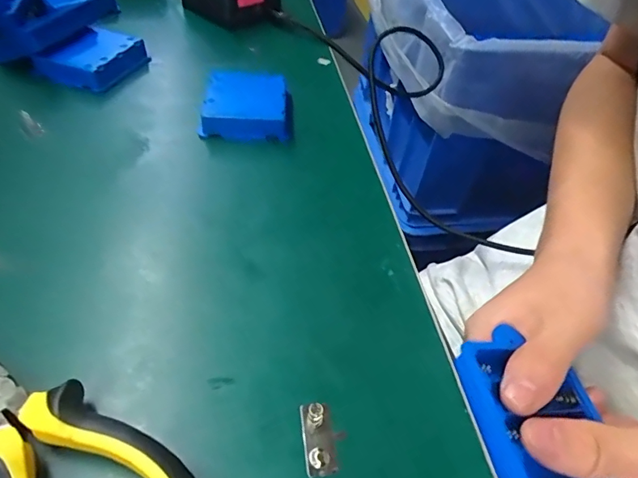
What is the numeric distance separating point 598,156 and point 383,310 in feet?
0.66

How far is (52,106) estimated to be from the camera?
366 millimetres

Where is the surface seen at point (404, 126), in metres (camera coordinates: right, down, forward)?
(0.118, -0.155, 0.622)

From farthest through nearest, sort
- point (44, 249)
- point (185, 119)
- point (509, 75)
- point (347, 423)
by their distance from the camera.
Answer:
point (509, 75)
point (44, 249)
point (185, 119)
point (347, 423)

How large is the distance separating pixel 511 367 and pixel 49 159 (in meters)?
0.39

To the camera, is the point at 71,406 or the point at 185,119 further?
the point at 185,119

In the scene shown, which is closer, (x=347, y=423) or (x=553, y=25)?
(x=347, y=423)

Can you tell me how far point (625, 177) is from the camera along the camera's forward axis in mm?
308

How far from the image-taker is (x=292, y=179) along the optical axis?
32.3 centimetres

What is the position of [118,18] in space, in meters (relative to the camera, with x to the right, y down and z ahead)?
(-0.191, -0.209, 0.430)

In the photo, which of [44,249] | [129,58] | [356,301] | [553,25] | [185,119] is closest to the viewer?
[356,301]

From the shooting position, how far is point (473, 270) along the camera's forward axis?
0.43 metres

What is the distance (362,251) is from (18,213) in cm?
32.4

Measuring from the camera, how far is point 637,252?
0.29m

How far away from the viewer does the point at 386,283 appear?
0.25 meters

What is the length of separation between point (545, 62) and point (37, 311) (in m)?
0.57

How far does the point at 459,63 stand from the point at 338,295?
348mm

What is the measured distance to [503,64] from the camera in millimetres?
479

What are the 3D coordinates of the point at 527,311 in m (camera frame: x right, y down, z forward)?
(0.108, 0.038, 0.233)

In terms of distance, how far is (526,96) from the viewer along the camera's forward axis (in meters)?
0.51

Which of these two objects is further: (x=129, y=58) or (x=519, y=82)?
(x=519, y=82)

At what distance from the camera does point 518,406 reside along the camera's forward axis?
0.19 m
